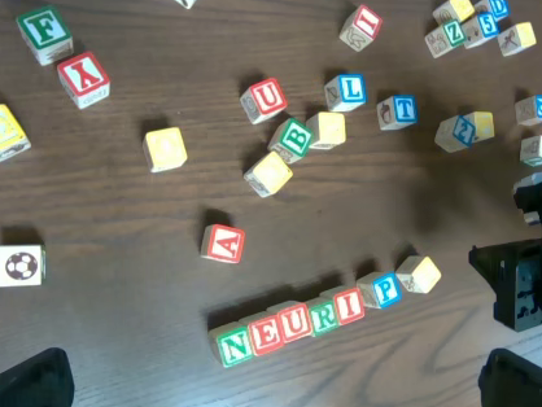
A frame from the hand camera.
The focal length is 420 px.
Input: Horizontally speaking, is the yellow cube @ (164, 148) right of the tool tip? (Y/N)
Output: N
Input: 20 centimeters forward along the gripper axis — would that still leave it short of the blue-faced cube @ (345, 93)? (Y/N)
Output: Y
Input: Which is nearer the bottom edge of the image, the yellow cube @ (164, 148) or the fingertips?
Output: the fingertips
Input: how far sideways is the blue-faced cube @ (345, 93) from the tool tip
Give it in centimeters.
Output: 7.5 centimeters right
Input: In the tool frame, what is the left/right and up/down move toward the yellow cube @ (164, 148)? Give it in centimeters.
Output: 9.4 centimeters left, 2.9 centimeters down
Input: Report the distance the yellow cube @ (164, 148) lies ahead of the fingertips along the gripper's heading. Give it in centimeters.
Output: 28.5 centimeters
